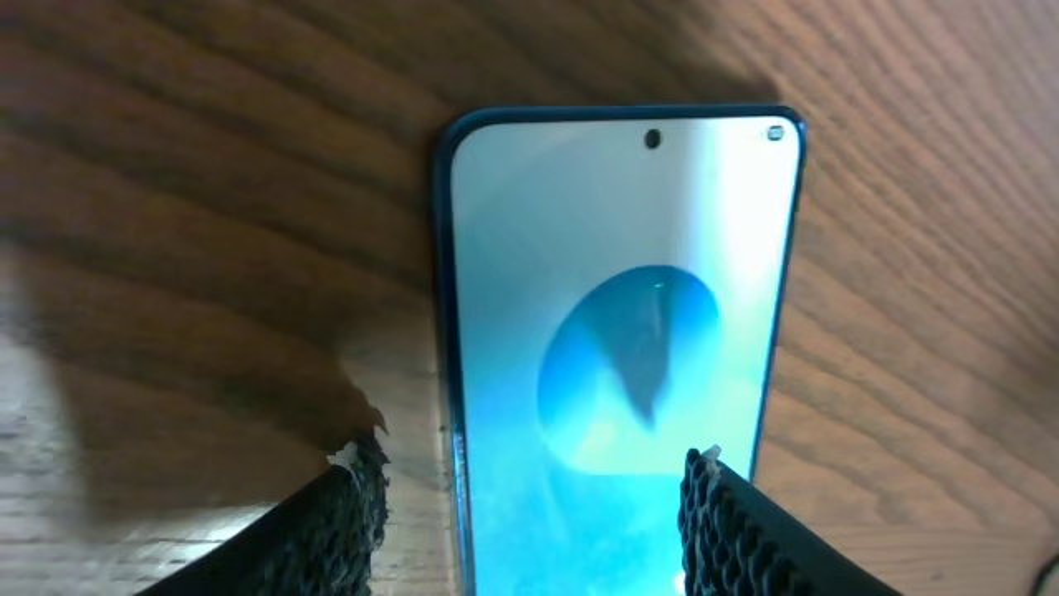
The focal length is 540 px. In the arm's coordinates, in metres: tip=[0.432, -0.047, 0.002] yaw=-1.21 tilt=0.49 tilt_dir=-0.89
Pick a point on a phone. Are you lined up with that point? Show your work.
Phone: pixel (616, 207)
Where the gripper would land: (510, 465)
Offset right in the image ≈ 0.019 m
Offset up in the image ≈ 0.047 m
Image right, in the arm's axes = (cos(yaw), sin(yaw)) = (cos(-1.21), sin(-1.21)) = (0.353, -0.936)
Image up, in the arm's axes = (-sin(yaw), cos(yaw)) = (0.936, 0.353)
Move = offset right · image right + offset up · image up = 0.019 · (0.353, -0.936) + 0.047 · (0.936, 0.353) = (0.051, -0.001) m
New position = tip + move = (0.432, -0.047) + (0.051, -0.001) = (0.483, -0.048) m
Distance to move = √(0.051² + (-0.001)²) = 0.051 m
Lined up (within 0.02 m)? 0.051 ≥ 0.02, so no
